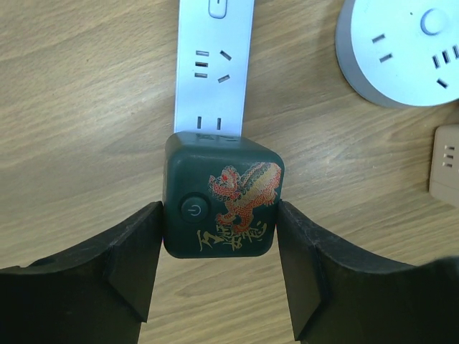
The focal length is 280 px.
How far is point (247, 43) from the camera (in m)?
0.17
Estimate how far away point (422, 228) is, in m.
0.24
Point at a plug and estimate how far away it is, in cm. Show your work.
Position in the image: (443, 189)
Opposite edges: (444, 125), (444, 201)
Span in pixels = 201 - 125 = 76 px
True span ≈ 5.7 cm
Distance = focal length · true span / span in pixels = 280 · 5.7 / 76 = 21.0 cm
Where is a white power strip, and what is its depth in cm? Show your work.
Position in the image: (214, 26)
Opposite edges: (177, 64), (247, 68)
Span in pixels = √((247 - 177)² + (68 - 64)²) = 70 px
True span ≈ 4.3 cm
Distance = focal length · true span / span in pixels = 280 · 4.3 / 70 = 17.2 cm
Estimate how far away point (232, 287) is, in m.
0.25
